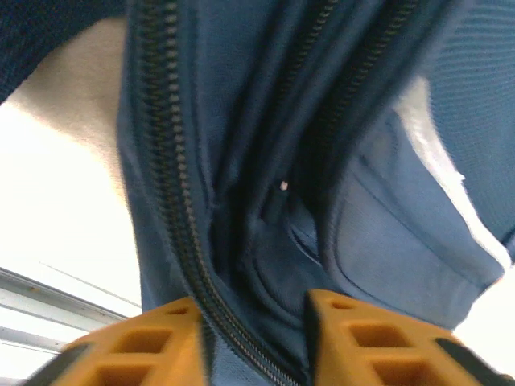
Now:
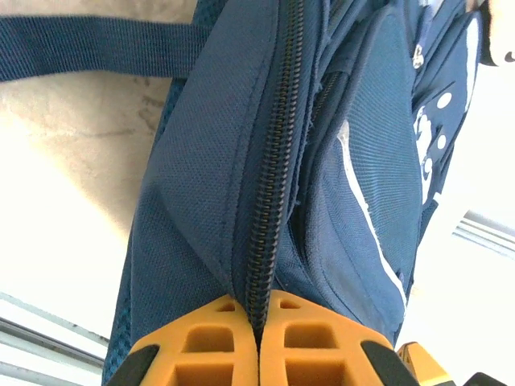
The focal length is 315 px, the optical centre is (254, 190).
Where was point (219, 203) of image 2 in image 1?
moved
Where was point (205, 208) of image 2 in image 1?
moved
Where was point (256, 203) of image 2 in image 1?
moved
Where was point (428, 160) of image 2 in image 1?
out of view
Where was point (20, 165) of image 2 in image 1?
out of view
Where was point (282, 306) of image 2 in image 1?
on the gripper
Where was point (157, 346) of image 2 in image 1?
on the gripper
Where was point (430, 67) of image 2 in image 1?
out of view
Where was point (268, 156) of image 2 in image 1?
moved
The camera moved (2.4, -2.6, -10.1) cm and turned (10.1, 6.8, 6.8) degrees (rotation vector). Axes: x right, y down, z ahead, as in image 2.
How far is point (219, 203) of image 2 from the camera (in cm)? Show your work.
In image 1: it moved, so can't triangulate
Estimated depth ≈ 8.2 cm
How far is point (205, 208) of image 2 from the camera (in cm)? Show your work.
In image 1: it moved, so can't triangulate
Estimated depth ≈ 8.3 cm
